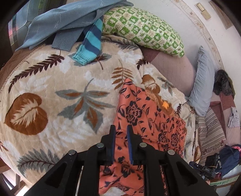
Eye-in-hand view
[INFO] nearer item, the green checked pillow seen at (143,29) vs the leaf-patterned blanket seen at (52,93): The leaf-patterned blanket
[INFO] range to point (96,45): 320 mm
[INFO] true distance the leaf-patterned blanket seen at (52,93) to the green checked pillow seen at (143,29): 467 mm
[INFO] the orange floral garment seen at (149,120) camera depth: 316 mm
